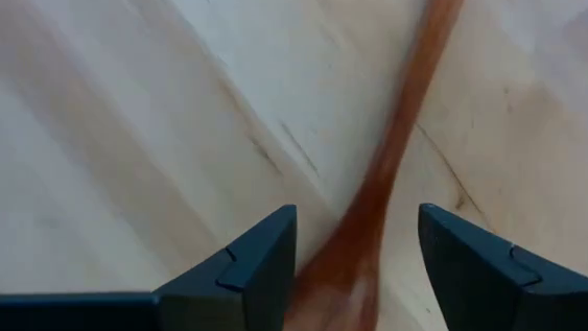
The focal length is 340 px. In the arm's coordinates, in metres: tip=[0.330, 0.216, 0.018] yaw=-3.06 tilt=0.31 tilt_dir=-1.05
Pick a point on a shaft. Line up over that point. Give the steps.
Shaft: at (360, 239)
Where the gripper would land: (368, 207)
Gap right in the picture ≈ -0.003 m
Gap up in the picture ≈ -0.013 m
Picture right, in the arm's axes = (cos(yaw), sin(yaw)) = (cos(-3.06), sin(-3.06)) = (-0.997, -0.082)
Picture up, in the arm's axes = (-sin(yaw), cos(yaw)) = (0.082, -0.997)
Move = gap right × picture right + gap up × picture up = -0.003 × (-0.997, -0.082) + (-0.013) × (0.082, -0.997) = (0.002, 0.013) m
New position = tip + move = (0.330, 0.216) + (0.002, 0.013) = (0.332, 0.229) m
Length of the move = √(0.002² + 0.013²) = 0.013 m
Lined up to begin with (within 0.02 m)? 0.013 < 0.02, so yes
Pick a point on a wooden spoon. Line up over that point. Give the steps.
Wooden spoon: at (402, 145)
Where the gripper would land: (368, 207)
Gap right in the picture ≈ 0.013 m
Gap up in the picture ≈ 0.024 m
Picture right, in the arm's axes = (cos(yaw), sin(yaw)) = (cos(-3.06), sin(-3.06)) = (-0.997, -0.082)
Picture up, in the arm's axes = (-sin(yaw), cos(yaw)) = (0.082, -0.997)
Move = gap right × picture right + gap up × picture up = 0.013 × (-0.997, -0.082) + 0.024 × (0.082, -0.997) = (-0.011, -0.025) m
New position = tip + move = (0.330, 0.216) + (-0.011, -0.025) = (0.319, 0.191) m
Length of the move = √((-0.011)² + (-0.025)²) = 0.027 m
Lined up to begin with (within 0.02 m)? 0.027 ≥ 0.02, so no
